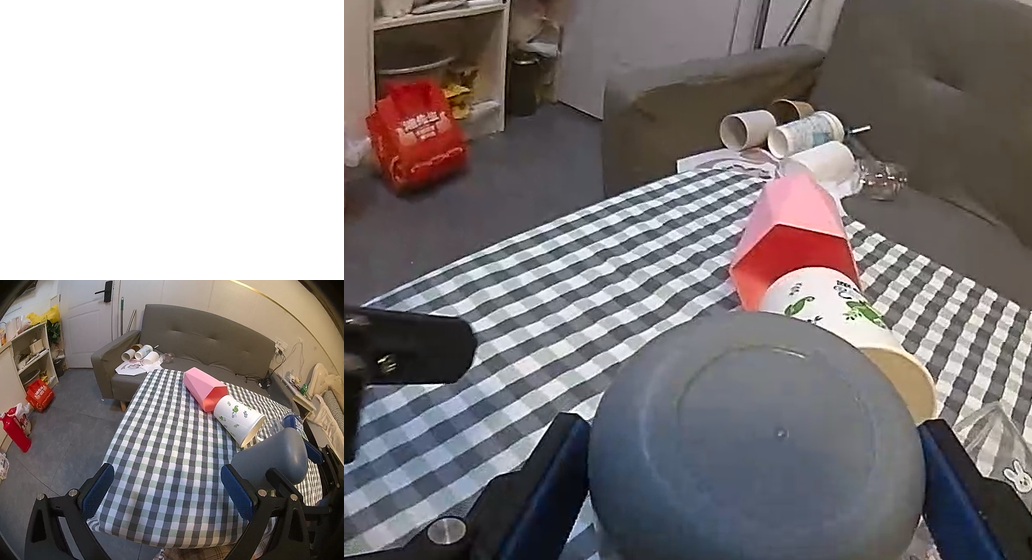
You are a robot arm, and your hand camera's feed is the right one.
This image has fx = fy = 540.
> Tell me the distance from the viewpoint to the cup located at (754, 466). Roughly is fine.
~88 mm
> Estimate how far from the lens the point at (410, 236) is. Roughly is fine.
~1178 mm
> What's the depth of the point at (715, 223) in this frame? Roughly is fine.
~365 mm
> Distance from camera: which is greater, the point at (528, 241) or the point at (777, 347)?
the point at (528, 241)
